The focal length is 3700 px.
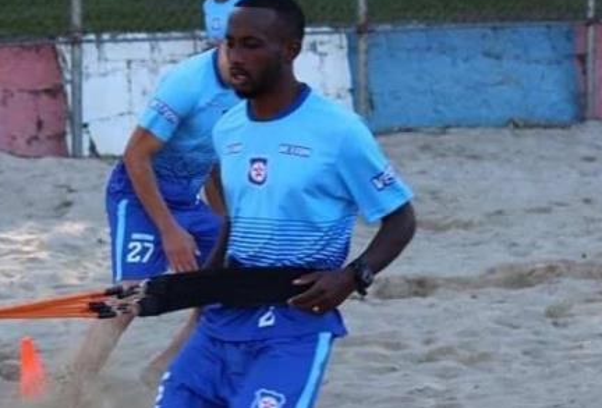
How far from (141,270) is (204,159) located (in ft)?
1.63

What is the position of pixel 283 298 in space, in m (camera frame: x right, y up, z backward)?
(-0.05, -0.25, -9.91)

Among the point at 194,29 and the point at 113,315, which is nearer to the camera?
the point at 113,315

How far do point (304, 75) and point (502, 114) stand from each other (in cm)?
260

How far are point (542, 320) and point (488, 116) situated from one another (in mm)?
12076

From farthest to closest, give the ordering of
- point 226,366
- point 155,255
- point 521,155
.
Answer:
1. point 521,155
2. point 155,255
3. point 226,366

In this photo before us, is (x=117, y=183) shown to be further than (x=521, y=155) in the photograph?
No

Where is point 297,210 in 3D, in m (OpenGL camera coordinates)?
(-0.01, -0.02, -9.95)

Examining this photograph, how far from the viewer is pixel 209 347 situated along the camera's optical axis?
10045 millimetres

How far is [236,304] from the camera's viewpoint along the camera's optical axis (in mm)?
9944

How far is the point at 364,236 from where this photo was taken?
71.6 feet

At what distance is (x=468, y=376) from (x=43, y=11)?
679 inches

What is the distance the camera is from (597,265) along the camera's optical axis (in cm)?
1966

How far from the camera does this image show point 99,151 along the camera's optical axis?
25.9 metres

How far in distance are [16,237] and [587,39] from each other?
9403 millimetres

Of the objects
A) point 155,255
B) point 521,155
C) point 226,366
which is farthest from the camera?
point 521,155

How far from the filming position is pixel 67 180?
79.7 ft

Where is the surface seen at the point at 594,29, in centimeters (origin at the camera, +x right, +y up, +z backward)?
(236, 140, -2970)

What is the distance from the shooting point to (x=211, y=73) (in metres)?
13.2

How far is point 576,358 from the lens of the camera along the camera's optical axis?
15903 mm

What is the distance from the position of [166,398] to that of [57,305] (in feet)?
5.88

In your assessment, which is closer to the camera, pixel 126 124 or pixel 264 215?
pixel 264 215

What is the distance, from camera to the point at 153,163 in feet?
46.1
